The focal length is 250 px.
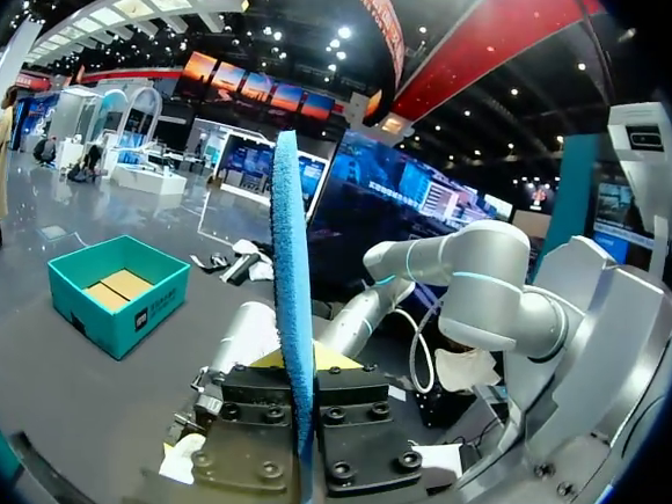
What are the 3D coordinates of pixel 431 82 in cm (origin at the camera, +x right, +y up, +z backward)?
(225.1, 380.4, -428.2)

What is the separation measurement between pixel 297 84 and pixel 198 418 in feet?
26.370

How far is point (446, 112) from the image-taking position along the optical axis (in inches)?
221.06

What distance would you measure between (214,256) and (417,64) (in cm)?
573.2

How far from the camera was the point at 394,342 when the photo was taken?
271.0 cm

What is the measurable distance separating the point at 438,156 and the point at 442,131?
85.1 cm

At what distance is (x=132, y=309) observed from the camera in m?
0.393

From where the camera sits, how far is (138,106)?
352.9 centimetres

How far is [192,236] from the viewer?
3373mm

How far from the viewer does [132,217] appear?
286.1cm

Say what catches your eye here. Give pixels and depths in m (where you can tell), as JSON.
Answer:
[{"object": "insole", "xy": [293, 301]}, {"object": "box", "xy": [115, 290], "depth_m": 0.532}]

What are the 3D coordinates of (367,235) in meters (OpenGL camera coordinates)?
(0.293, 0.149, -2.242)

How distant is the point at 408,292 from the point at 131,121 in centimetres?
657.8

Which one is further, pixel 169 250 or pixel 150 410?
pixel 169 250

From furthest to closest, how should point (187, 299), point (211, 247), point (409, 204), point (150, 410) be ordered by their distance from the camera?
1. point (211, 247)
2. point (409, 204)
3. point (187, 299)
4. point (150, 410)

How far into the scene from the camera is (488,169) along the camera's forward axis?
6.645 metres

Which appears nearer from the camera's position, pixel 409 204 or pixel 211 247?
pixel 409 204

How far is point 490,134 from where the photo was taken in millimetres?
5415
